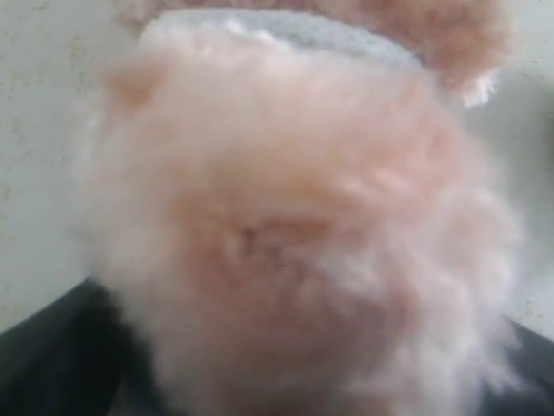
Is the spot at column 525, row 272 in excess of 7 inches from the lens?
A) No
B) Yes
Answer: B
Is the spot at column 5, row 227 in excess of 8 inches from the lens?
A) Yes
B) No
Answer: B
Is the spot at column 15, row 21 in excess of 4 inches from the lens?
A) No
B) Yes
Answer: B
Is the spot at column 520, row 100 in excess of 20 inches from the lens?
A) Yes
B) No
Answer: B
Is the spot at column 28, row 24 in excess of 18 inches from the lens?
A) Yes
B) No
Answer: B
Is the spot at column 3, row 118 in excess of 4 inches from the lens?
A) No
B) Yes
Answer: B
